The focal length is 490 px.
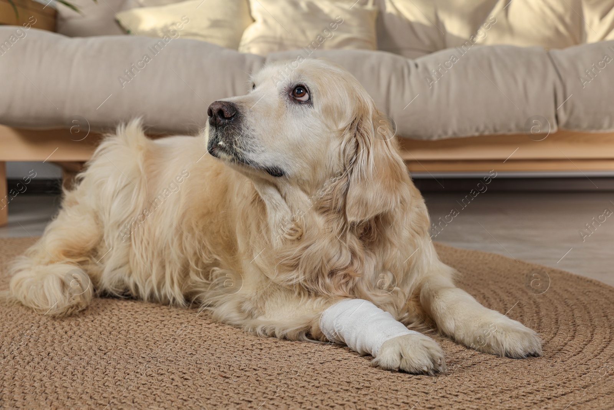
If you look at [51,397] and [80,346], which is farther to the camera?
[80,346]

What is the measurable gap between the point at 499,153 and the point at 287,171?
1735 mm

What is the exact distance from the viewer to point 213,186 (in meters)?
1.57

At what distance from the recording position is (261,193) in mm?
1344

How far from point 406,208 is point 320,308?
0.36 metres

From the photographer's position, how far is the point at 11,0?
275 centimetres

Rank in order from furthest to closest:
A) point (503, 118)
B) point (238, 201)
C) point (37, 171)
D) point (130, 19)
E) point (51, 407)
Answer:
point (37, 171), point (130, 19), point (503, 118), point (238, 201), point (51, 407)

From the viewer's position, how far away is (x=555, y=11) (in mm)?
3732

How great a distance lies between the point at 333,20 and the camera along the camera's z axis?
3416 millimetres

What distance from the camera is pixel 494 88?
2.45m

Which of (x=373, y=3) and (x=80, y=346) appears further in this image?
(x=373, y=3)

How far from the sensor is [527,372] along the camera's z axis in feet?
3.35

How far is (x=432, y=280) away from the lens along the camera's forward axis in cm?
140

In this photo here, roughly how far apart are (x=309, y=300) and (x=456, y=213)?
249cm

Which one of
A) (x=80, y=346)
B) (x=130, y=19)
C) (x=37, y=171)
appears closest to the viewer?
(x=80, y=346)

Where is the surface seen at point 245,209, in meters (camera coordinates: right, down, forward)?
(-0.17, 0.01, 1.39)

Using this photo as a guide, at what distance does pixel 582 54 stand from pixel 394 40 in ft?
5.09

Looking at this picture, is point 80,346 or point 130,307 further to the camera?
point 130,307

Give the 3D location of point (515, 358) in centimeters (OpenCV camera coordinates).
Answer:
(47, 34, 110)

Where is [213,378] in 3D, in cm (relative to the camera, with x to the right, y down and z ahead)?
(-19, 36, 102)

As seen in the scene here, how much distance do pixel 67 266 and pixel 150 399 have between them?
862 mm

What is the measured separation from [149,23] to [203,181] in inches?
87.3

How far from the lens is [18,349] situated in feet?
3.86
